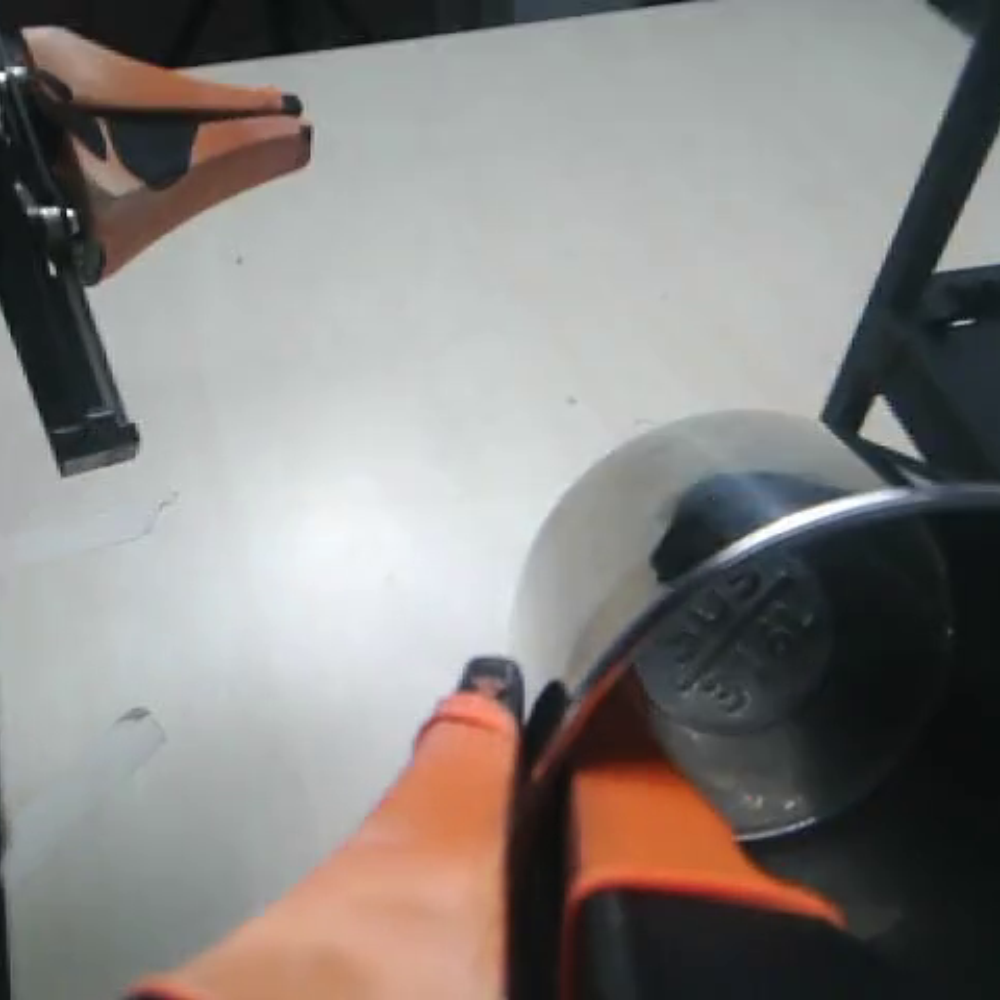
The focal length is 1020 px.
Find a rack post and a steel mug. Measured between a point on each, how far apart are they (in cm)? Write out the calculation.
Rack post: pixel (944, 230), depth ~ 27.0 cm
Steel mug: pixel (801, 626), depth ~ 15.2 cm
Offset in the image plane ~ 10.7 cm
Depth offset = 27.0 - 15.2 = 11.8 cm
Distance = sqrt(offset in the image plane**2 + depth offset**2) = sqrt(10.7**2 + 11.8**2) = 15.9 cm
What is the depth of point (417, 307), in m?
0.549
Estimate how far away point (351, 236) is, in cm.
58.6
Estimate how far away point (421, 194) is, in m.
0.614
